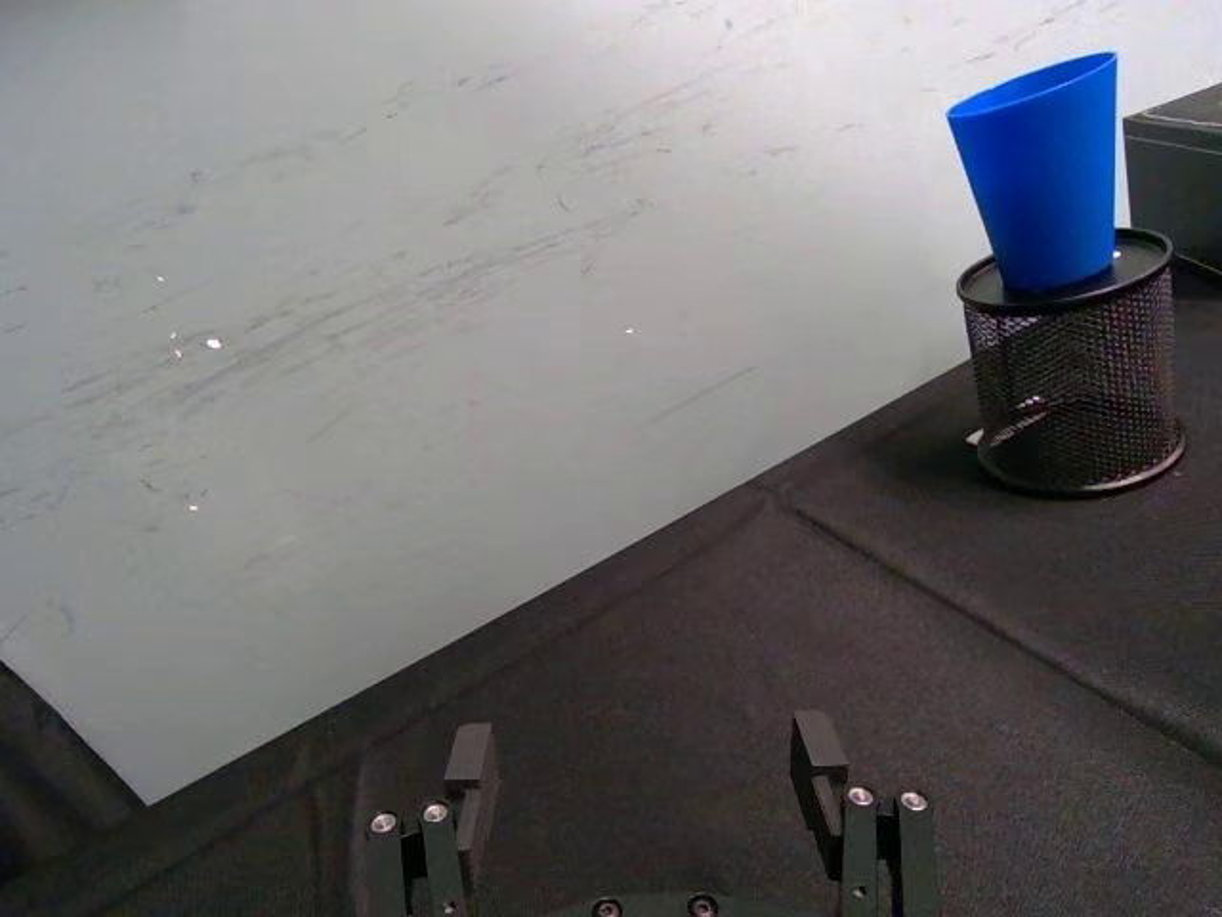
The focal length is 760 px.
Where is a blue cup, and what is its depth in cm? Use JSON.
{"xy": [1037, 134], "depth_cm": 28.9}
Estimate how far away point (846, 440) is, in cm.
45.8
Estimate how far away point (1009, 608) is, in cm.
30.3
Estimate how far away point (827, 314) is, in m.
0.751
